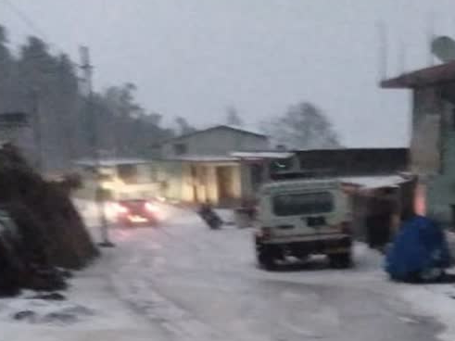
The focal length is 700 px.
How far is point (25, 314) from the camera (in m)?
10.145
